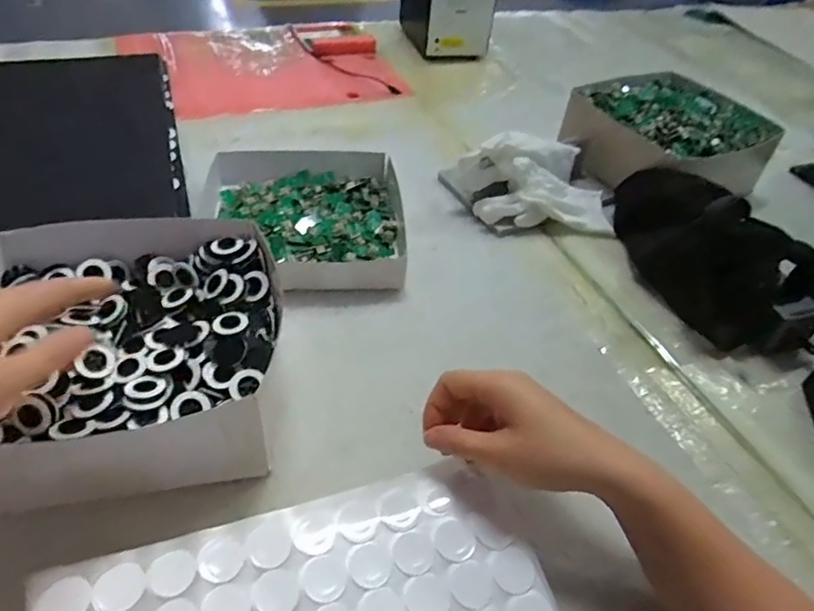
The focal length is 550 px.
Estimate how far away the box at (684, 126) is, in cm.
77.2
